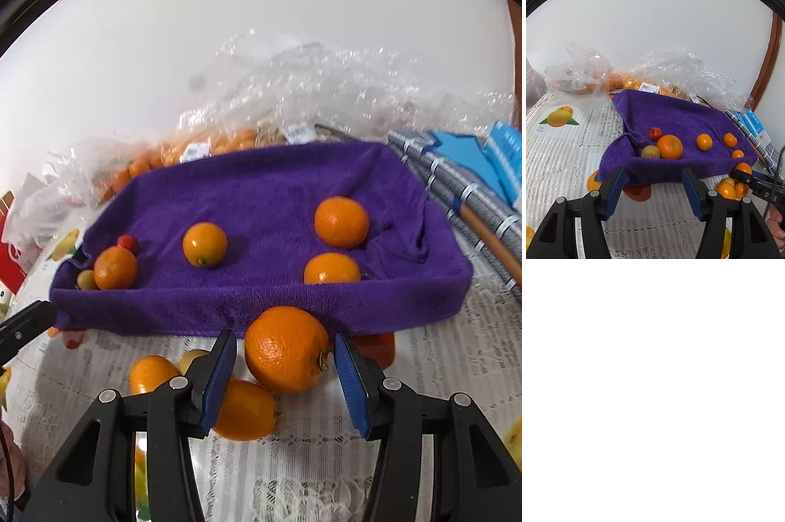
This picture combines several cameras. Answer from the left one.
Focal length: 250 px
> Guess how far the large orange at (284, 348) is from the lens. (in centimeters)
9.8
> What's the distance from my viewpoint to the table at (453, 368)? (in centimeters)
9.9
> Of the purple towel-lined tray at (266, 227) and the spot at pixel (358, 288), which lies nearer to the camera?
spot at pixel (358, 288)
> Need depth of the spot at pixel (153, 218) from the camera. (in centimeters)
26.8
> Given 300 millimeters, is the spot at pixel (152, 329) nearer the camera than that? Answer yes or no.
yes
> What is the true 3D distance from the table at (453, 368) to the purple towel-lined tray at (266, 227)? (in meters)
0.177
